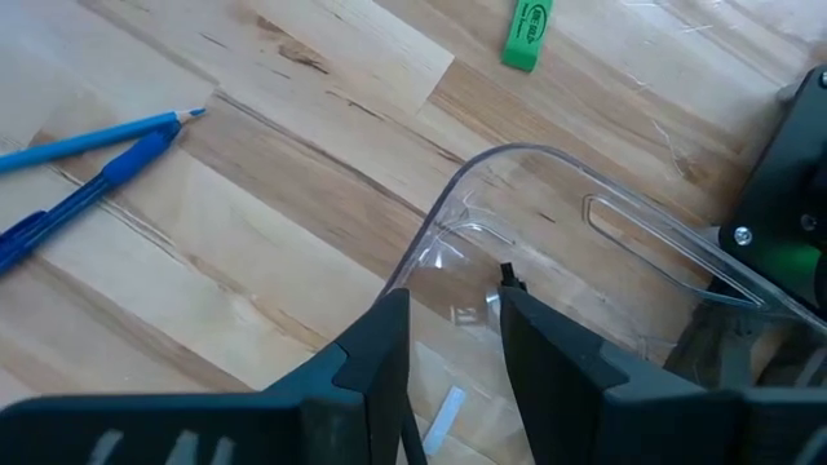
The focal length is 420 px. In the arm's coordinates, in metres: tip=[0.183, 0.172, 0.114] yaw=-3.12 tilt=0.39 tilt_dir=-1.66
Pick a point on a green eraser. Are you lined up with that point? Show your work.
Green eraser: pixel (523, 44)
Going straight down, the gripper lands at: (430, 273)
Offset right in the image ≈ 0.054 m
Offset up in the image ≈ 0.133 m
Image right, in the arm's axes = (cos(yaw), sin(yaw)) = (cos(-3.12), sin(-3.12)) = (-1.000, -0.022)
Image up, in the arm's axes = (-sin(yaw), cos(yaw)) = (0.022, -1.000)
Move = offset right × image right + offset up × image up = 0.054 × (-1.000, -0.022) + 0.133 × (0.022, -1.000) = (-0.051, -0.134) m
New position = tip + move = (0.183, 0.172) + (-0.051, -0.134) = (0.132, 0.038) m
Distance to move = √((-0.051)² + (-0.134)²) = 0.143 m
Lined up (within 0.02 m)? 0.143 ≥ 0.02, so no
